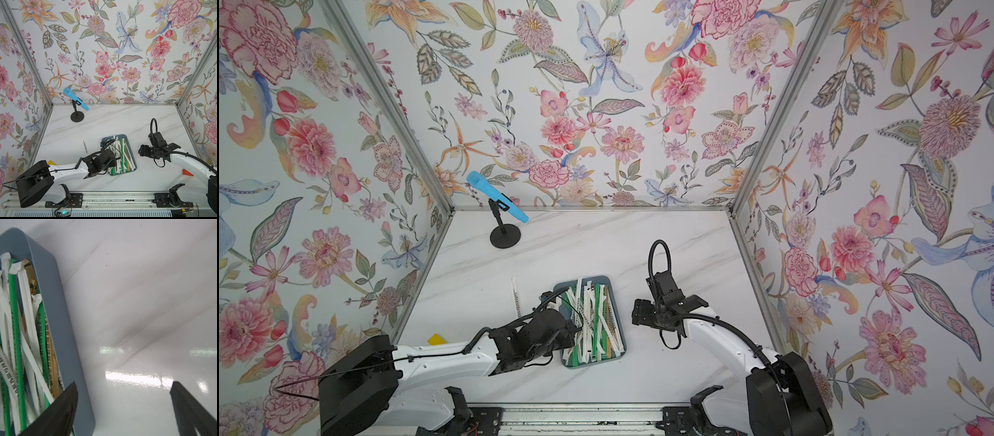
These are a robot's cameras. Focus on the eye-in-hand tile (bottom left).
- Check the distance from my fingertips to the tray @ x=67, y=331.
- around 10.4 cm
